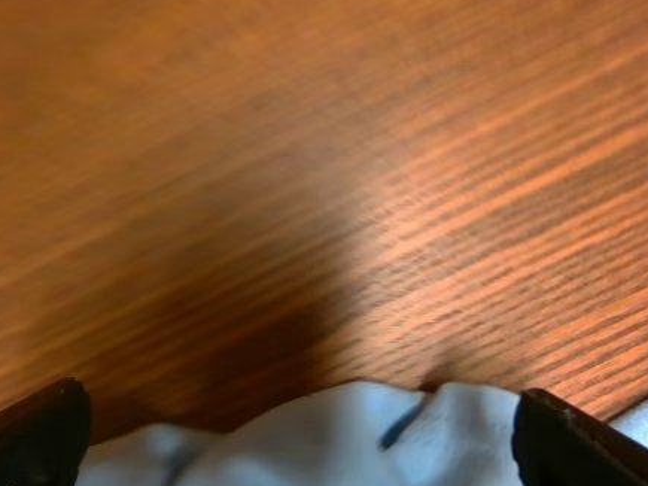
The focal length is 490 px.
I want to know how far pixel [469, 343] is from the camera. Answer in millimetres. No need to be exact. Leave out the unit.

139

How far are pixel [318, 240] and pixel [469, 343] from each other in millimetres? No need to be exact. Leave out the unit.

52

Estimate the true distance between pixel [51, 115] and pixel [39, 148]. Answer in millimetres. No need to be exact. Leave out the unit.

11

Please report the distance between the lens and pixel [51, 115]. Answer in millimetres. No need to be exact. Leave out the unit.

141

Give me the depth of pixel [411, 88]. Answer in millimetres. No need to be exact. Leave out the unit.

144

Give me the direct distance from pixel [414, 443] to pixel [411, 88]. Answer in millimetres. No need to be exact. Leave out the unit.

100

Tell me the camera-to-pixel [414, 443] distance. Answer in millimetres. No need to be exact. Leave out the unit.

131

